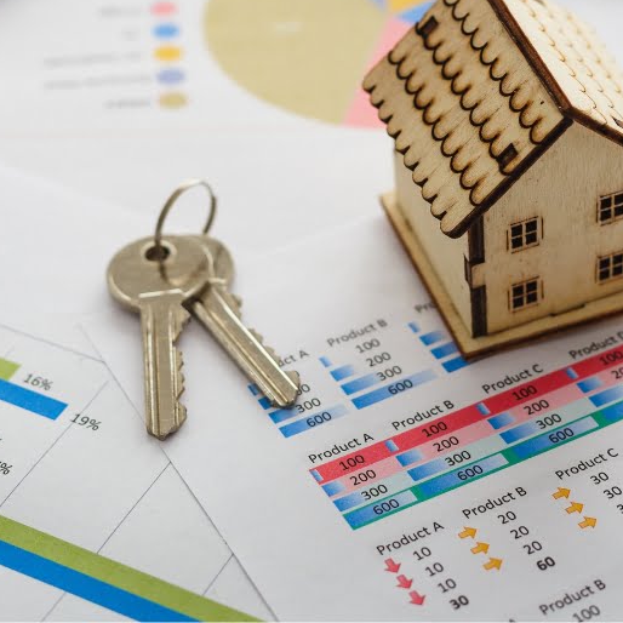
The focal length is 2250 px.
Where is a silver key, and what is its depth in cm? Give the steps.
Pixel: (160, 315)
Edge pixels: (161, 241), (163, 438)
Apparent size = sqrt((163 - 161)**2 + (438 - 241)**2) = 197 px
True size ~ 4.0 cm
Distance = focal length * true size / apparent size = 2250 * 4.0 / 197 = 45.7 cm
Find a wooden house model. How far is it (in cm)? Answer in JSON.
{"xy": [521, 165], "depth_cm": 42.0}
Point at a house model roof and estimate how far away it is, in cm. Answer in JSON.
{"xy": [501, 92], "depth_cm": 42.7}
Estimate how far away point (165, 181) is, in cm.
49.2
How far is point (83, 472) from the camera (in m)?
0.435
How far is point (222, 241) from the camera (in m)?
0.476
